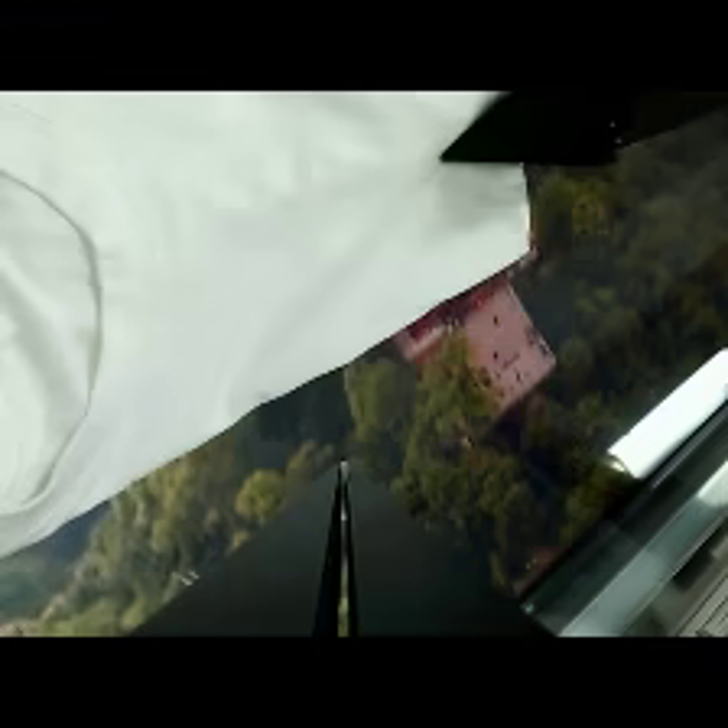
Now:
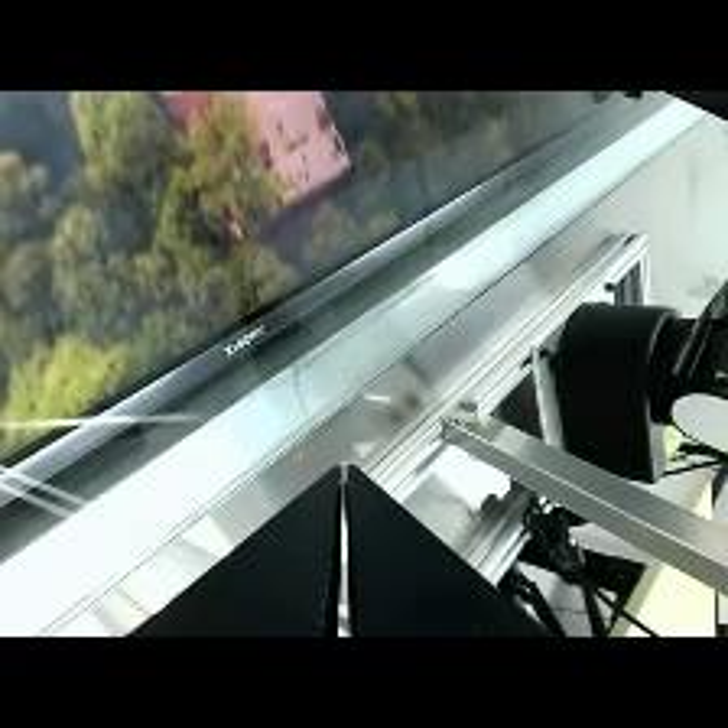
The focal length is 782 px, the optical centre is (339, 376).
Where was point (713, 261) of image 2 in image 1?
out of view
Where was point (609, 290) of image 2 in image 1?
out of view
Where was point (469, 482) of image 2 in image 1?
out of view
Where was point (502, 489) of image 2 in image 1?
out of view
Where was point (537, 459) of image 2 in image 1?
out of view
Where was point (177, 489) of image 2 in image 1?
out of view
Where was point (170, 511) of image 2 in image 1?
out of view
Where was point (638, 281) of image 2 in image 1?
out of view
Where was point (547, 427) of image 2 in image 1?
out of view
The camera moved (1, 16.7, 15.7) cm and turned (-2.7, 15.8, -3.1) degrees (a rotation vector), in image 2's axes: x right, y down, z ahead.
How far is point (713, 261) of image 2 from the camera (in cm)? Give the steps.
Same point in image 1: out of view, so can't triangulate
Estimated depth: about 94.1 cm
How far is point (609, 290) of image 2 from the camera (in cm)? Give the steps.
Same point in image 1: out of view, so can't triangulate
Estimated depth: about 68.0 cm
